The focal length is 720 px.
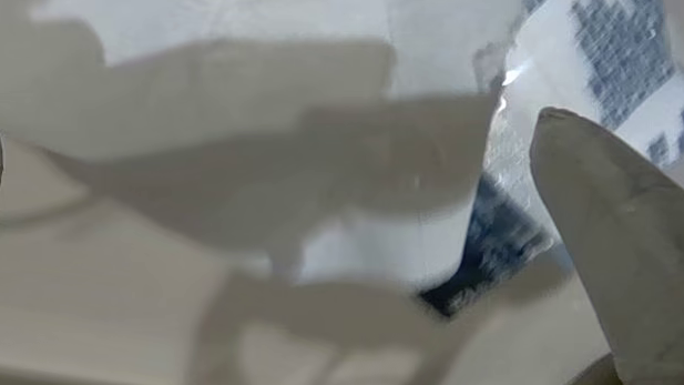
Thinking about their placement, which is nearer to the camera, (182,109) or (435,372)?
(182,109)

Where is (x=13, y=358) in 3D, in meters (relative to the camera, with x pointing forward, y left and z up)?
(0.218, 0.106, -0.054)

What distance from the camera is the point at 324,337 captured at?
0.860 ft

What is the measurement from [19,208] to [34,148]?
0.067 ft

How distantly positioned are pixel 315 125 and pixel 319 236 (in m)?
0.043

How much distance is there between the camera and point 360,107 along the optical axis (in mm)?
198

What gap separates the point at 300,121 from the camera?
19.5cm

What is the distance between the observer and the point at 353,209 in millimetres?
224

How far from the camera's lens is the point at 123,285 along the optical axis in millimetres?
213

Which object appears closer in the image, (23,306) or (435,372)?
(23,306)

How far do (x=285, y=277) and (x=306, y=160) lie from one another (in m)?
0.048

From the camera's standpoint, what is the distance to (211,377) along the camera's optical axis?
256 mm

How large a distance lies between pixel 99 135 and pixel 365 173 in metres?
0.079

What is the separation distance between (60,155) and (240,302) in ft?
0.276

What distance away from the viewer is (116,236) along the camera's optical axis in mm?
200

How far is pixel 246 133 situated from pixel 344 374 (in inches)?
4.96

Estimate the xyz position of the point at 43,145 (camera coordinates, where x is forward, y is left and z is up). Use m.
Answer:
(0.173, 0.076, 0.012)

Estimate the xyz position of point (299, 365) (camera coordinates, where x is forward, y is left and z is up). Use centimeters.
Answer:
(26.9, 1.7, -6.4)

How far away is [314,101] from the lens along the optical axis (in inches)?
7.54

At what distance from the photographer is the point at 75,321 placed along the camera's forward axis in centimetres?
21.6

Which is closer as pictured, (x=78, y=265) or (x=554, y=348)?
(x=78, y=265)
